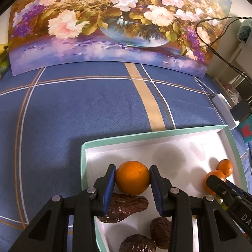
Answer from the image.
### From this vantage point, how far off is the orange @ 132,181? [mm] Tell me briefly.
Looks like 98 mm.

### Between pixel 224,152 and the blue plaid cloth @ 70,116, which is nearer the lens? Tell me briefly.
The blue plaid cloth @ 70,116, by the look of it.

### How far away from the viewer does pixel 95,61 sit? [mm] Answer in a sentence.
The camera is 243 mm from pixel 95,61.

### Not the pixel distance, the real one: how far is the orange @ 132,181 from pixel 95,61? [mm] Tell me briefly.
Roughly 258 mm in a straight line.

